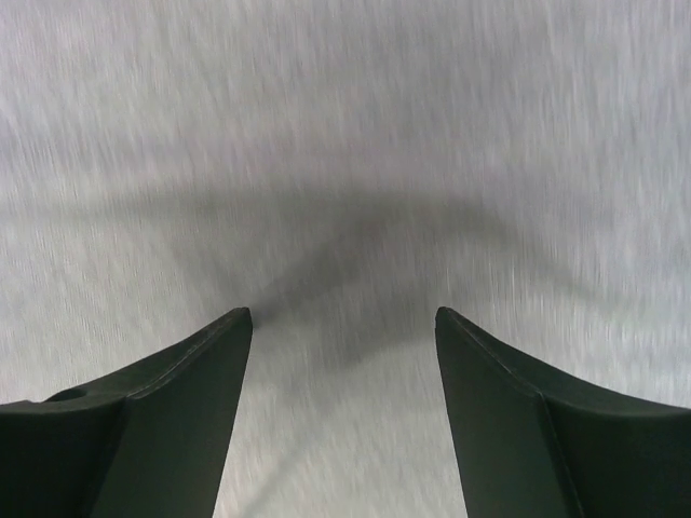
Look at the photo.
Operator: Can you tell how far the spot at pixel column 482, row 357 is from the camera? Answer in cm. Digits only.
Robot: 9.9
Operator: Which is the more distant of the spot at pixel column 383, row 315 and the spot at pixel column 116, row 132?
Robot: spot at pixel column 383, row 315
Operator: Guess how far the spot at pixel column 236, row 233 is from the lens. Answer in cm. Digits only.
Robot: 14.9
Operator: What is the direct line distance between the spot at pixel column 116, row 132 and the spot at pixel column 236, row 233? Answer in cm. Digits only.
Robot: 4.9
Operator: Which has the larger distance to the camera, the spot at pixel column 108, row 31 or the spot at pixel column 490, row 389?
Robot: spot at pixel column 108, row 31
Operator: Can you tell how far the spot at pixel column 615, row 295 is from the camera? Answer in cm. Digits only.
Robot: 15.8
